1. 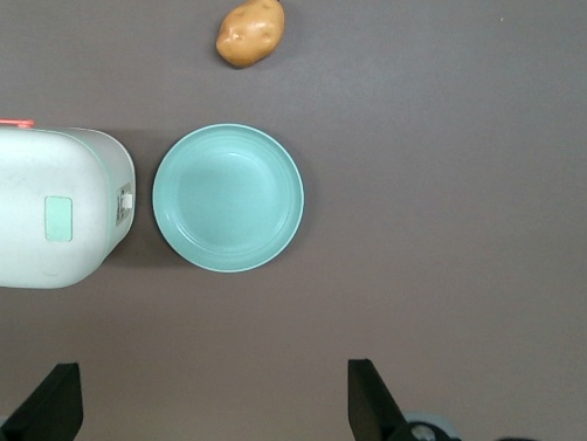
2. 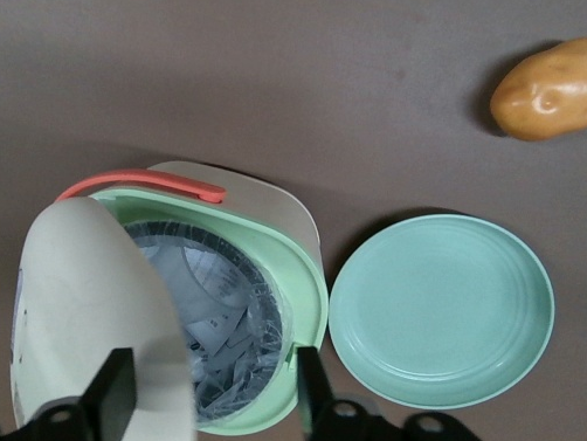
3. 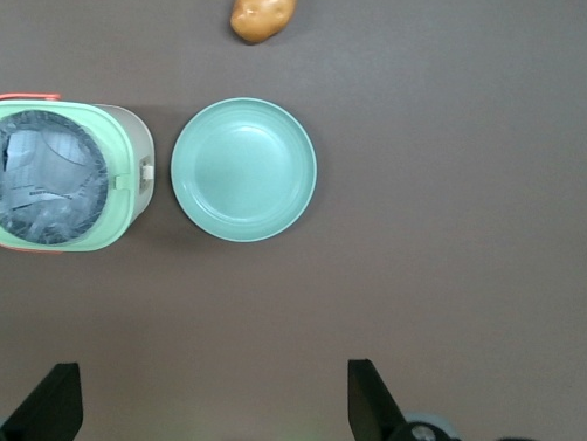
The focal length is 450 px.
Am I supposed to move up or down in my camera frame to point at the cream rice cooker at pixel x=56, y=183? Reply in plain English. Up from the camera's view.
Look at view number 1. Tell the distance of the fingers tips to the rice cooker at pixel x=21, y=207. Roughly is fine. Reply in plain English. Distance is 0.35 m.
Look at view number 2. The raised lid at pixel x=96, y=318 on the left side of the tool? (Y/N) Y
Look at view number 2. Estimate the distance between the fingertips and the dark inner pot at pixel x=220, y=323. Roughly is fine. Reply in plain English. Estimated at 0.14 m.
